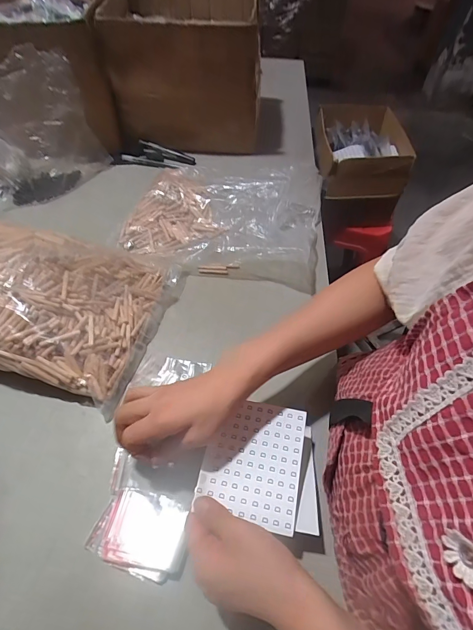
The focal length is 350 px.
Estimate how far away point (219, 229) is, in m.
0.603
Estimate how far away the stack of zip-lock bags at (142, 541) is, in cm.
36.9
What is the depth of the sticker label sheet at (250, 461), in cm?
37.2
